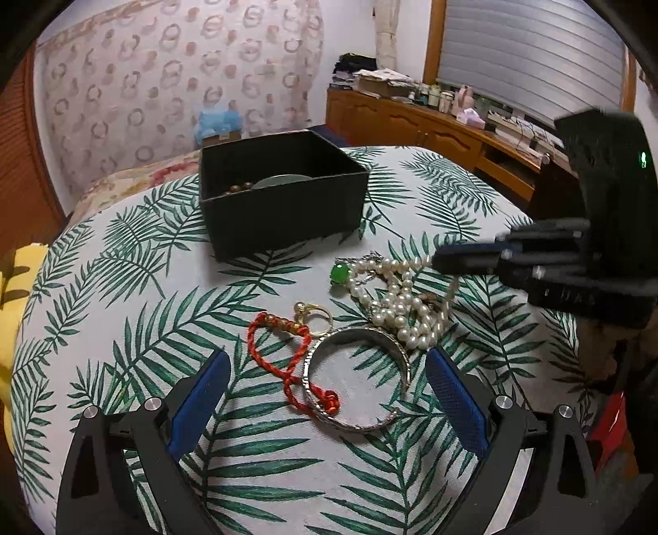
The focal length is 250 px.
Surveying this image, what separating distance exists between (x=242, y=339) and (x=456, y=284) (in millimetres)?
151

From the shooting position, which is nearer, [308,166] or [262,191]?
[262,191]

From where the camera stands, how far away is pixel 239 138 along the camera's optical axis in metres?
1.598

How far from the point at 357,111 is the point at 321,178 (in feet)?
6.318

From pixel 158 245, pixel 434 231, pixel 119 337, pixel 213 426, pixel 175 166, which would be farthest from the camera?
pixel 175 166

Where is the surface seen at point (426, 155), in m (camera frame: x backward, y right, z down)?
(-0.396, 0.178, -0.227)

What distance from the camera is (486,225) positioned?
256mm

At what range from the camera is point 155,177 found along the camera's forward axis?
908 mm

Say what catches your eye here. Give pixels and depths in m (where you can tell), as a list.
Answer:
- silver bangle (357, 382)
- green stone pendant (340, 273): 0.168 m
- black open box (284, 197): 0.167 m
- cloth-covered table (164, 288): 0.165 m
- red cord bracelet (284, 353)
- gold ring (316, 317)

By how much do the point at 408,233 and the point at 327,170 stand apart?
10.4 cm

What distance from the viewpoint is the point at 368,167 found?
0.325 m

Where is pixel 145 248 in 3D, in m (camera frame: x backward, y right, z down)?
(-0.192, -0.173, -0.030)

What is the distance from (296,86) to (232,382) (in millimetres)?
2255

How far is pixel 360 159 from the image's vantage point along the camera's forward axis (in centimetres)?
34.1

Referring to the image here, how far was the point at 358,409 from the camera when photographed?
0.121 meters

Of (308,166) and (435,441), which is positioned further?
(308,166)

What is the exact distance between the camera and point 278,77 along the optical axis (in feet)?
4.990

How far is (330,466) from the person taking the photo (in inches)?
3.93
